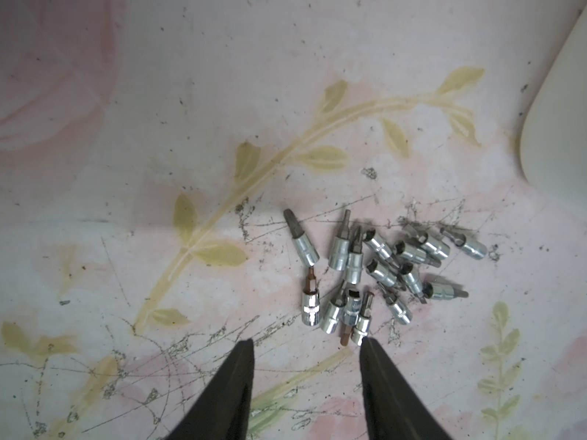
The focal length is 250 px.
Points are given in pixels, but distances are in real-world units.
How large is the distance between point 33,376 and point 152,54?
184mm

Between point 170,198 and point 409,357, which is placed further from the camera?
point 409,357

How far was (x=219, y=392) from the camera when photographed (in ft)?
0.232

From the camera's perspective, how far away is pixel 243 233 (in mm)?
145

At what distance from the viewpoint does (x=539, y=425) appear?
222 mm

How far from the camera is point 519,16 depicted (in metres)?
0.127

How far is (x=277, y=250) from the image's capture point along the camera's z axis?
0.150 m

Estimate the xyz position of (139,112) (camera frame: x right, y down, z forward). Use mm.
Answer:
(-74, -49, 123)

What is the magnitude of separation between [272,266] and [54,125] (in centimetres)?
12.4

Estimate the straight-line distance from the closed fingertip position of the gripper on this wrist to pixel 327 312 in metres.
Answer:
0.064

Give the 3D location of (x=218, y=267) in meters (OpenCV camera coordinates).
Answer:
(-0.044, 0.026, 0.149)

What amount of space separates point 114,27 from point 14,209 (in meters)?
0.097

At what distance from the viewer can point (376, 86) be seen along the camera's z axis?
0.130 m

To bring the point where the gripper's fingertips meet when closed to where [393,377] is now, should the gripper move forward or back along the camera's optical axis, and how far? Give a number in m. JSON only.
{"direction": "back", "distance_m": 0.023}

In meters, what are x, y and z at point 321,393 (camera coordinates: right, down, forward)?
(0.021, 0.119, 0.183)

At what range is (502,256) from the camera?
168mm

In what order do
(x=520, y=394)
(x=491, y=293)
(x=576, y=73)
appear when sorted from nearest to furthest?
(x=576, y=73) → (x=491, y=293) → (x=520, y=394)

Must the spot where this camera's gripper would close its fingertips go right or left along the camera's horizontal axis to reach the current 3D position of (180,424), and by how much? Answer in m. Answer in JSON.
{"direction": "left", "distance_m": 0.033}

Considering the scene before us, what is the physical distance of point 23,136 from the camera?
0.399ft

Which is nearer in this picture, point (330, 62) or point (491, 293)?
point (330, 62)

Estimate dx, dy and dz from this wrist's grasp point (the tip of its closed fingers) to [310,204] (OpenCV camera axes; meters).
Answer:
(0.005, -0.057, 0.048)

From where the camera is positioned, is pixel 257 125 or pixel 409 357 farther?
pixel 409 357

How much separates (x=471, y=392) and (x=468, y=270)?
11.0 centimetres

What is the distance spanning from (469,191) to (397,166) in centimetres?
5.4

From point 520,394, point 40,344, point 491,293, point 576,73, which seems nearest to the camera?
point 576,73

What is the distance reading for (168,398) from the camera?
0.169 m

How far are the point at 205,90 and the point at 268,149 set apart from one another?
40mm
